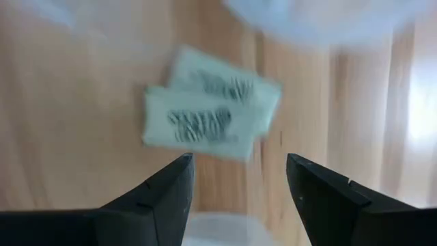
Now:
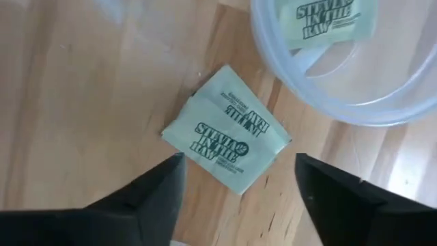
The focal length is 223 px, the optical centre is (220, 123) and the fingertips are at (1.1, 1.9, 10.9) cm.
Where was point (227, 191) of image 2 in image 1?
[233, 162]
